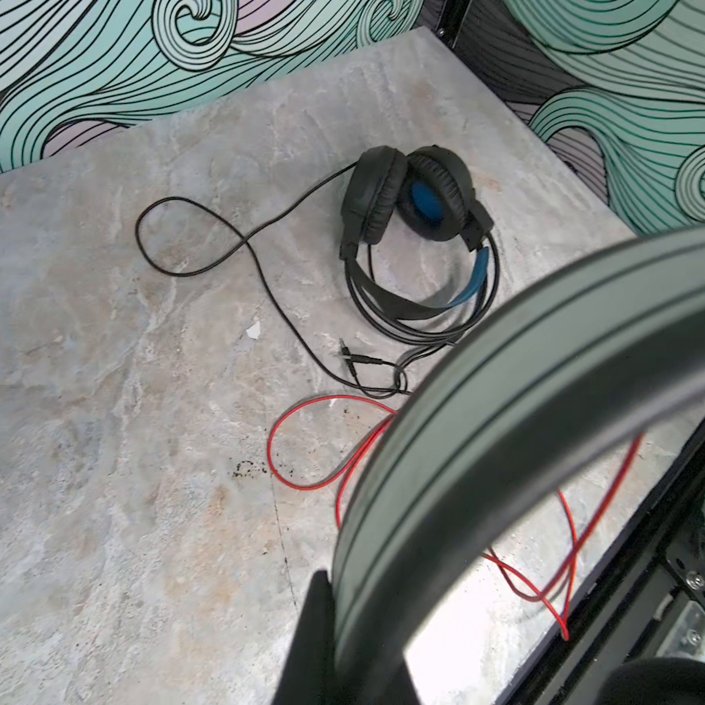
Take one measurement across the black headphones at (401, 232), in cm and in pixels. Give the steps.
Actual span ≈ 17.3 cm
Edges: (343, 232), (488, 232)
Apparent span = 488 - 343 = 145 px
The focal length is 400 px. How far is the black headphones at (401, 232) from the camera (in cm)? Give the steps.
Distance = focal length × actual span / apparent span = 400 × 17.3 / 145 = 47.7 cm
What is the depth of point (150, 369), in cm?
39.9
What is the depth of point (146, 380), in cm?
39.5
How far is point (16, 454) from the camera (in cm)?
35.3
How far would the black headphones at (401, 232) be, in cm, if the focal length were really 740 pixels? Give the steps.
Distance = focal length × actual span / apparent span = 740 × 17.3 / 145 = 88.3 cm
